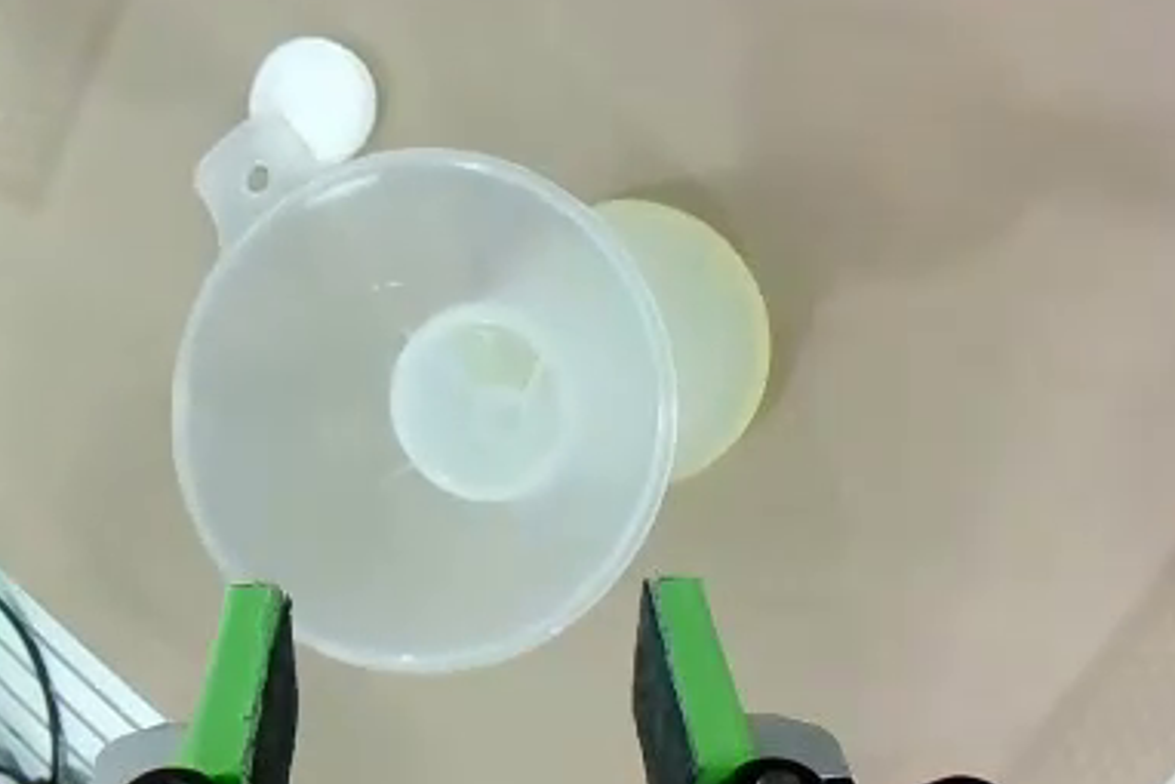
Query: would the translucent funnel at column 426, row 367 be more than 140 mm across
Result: No.
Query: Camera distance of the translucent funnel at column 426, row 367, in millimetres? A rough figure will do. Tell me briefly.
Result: Roughly 259 mm.
